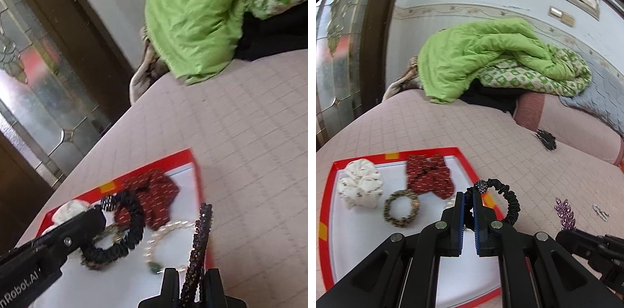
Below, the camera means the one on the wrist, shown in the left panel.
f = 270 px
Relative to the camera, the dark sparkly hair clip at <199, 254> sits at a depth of 10.8 centimeters.
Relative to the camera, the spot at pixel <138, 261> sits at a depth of 26.9 centimeters.
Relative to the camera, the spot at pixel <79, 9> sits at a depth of 99.8 centimeters.
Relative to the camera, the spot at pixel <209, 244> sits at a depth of 25.1 centimeters.
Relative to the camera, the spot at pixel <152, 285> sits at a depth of 23.7 centimeters.
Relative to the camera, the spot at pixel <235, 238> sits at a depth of 24.1 centimeters.
